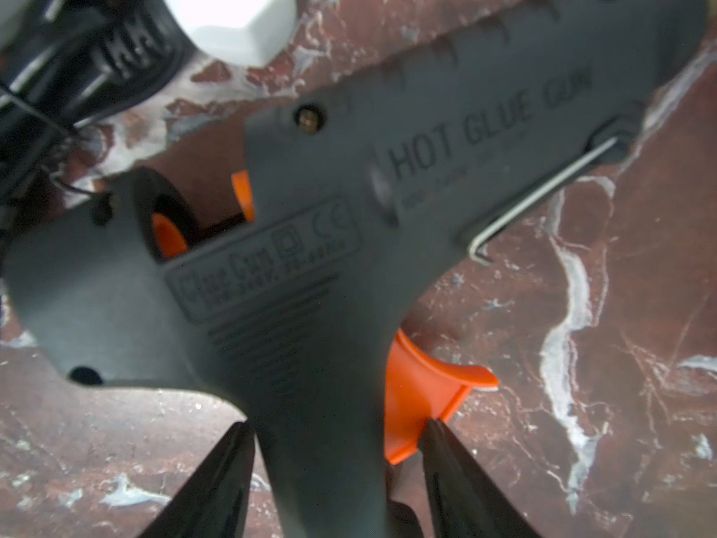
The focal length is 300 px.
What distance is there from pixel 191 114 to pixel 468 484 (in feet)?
0.366

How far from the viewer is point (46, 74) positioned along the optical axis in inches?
2.29

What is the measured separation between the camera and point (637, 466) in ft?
0.459

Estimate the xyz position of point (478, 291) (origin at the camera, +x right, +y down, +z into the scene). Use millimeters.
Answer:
(41, 7, 107)

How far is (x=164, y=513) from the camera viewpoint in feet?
0.195

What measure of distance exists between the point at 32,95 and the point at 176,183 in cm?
3.3

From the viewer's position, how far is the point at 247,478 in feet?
0.291

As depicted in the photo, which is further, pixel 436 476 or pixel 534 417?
pixel 534 417

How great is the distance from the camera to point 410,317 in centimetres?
10.7

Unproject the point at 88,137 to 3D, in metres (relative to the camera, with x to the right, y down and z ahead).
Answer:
(-0.076, -0.034, 0.079)

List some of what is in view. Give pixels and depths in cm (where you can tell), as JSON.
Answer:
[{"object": "orange trigger", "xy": [421, 391]}, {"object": "dark red marble table", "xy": [611, 396], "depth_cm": 12.8}]

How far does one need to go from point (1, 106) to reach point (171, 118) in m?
0.033

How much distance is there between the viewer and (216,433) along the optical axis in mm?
109

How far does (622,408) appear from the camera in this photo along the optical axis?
13.0cm

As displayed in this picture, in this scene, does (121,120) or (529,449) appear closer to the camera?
(121,120)

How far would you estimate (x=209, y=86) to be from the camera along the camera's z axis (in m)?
0.080
